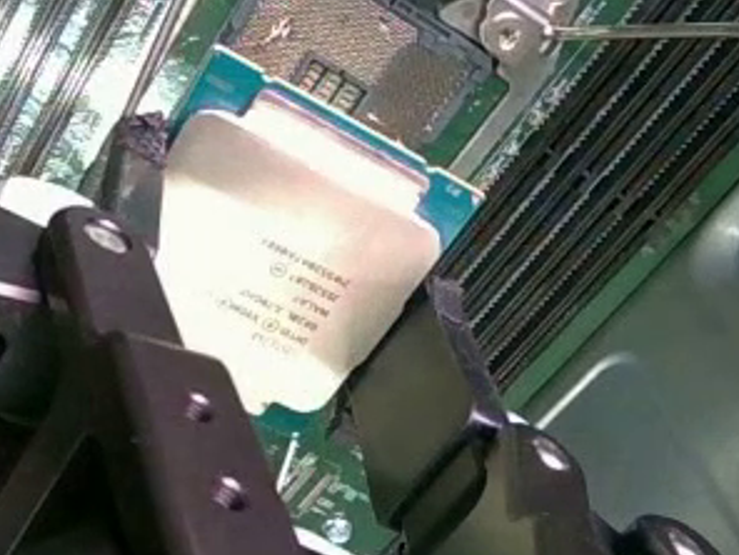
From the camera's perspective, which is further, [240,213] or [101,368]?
[240,213]

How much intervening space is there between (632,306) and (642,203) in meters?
0.027

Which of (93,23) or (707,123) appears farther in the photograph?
(707,123)

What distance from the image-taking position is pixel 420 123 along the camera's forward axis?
0.217 metres

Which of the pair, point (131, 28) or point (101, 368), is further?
point (131, 28)

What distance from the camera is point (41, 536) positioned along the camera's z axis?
0.299 ft

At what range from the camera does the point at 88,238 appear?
0.108 meters

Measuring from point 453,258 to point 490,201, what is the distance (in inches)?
0.65

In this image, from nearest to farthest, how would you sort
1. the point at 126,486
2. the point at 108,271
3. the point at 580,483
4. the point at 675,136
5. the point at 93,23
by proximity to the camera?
the point at 126,486 → the point at 108,271 → the point at 580,483 → the point at 93,23 → the point at 675,136

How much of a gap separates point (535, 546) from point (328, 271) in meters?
0.058

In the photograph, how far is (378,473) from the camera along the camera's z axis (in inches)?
5.65

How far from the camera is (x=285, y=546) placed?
0.077 meters

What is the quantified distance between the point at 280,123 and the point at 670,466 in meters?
0.123

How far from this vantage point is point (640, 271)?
0.245 meters

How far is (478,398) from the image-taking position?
0.134 meters

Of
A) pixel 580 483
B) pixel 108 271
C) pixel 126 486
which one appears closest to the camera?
pixel 126 486

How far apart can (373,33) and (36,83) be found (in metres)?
0.071

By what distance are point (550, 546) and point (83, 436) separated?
4.9 cm

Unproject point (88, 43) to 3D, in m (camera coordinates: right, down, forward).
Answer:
(-0.058, -0.048, 0.199)

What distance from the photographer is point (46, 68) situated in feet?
0.655

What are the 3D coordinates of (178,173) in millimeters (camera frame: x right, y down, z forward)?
(-27, -15, 138)

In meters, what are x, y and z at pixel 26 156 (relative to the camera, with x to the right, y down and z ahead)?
(-0.075, -0.027, 0.208)

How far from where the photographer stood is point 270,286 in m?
0.149
